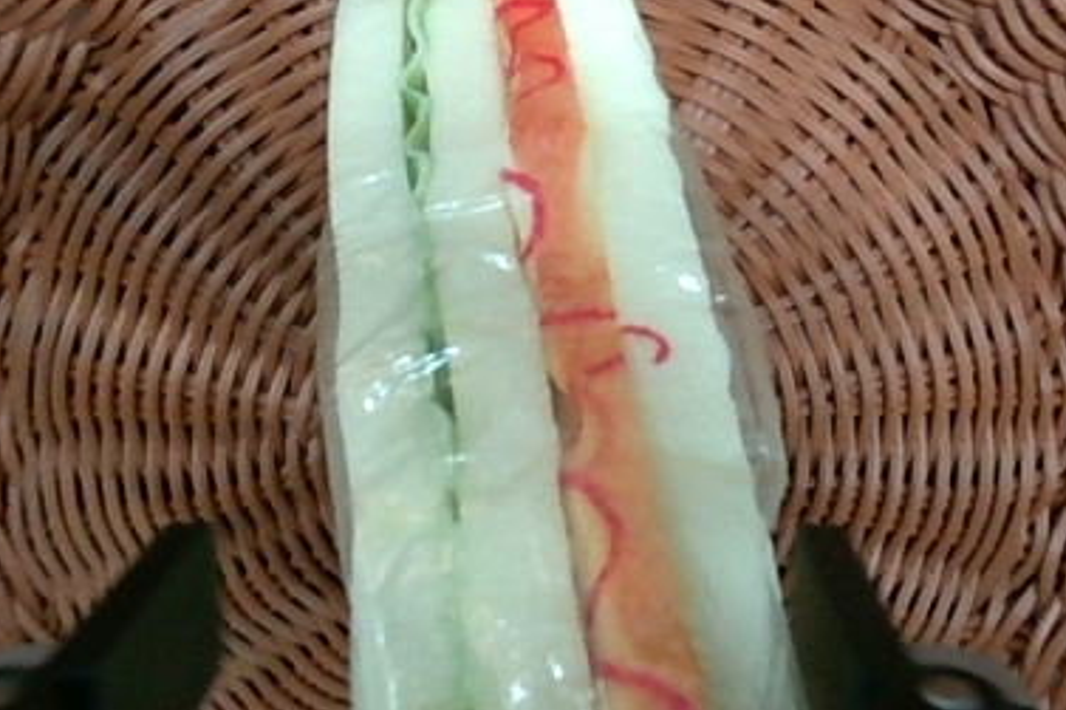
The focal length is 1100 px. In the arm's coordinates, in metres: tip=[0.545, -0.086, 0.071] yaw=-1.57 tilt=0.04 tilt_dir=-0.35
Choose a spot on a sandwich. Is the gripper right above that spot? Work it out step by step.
Sandwich: pixel (533, 417)
Where the gripper would land: (514, 555)
Error right in the picture ~ 0.005 m
Error up in the picture ~ 0.031 m
Picture right, in the arm's axes = (cos(yaw), sin(yaw)) = (cos(-1.57), sin(-1.57)) = (0.001, -1.000)
Picture up, in the arm's axes = (-sin(yaw), cos(yaw)) = (1.000, 0.001)
Move = error right * picture right + error up * picture up = 0.005 * (0.001, -1.000) + 0.031 * (1.000, 0.001) = (0.031, -0.005) m
Target = tip + move = (0.545, -0.086) + (0.031, -0.005) = (0.576, -0.091) m
Distance to move = sqrt(0.031**2 + (-0.005)**2) = 0.031 m
Lined up (within 0.02 m)? 0.031 >= 0.02, so no
